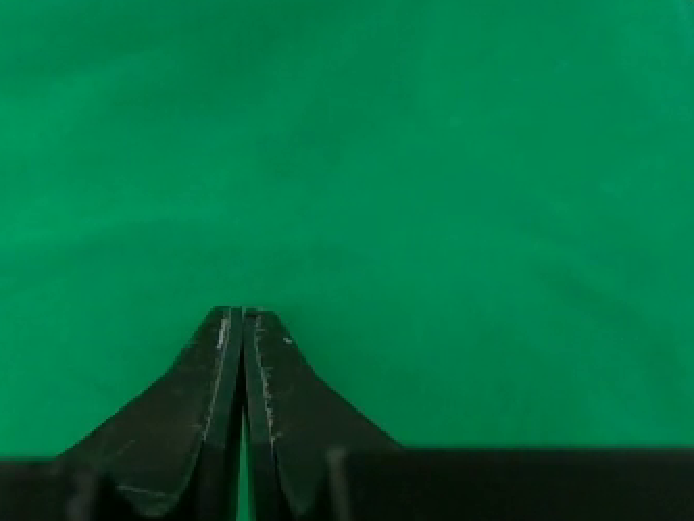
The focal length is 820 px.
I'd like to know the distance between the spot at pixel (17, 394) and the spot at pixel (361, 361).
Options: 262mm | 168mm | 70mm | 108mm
70mm
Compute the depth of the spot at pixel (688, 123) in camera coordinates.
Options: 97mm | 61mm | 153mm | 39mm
153mm
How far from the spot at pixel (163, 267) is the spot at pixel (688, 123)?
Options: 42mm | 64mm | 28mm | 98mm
98mm
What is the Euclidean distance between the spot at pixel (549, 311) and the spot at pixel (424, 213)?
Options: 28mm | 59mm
28mm
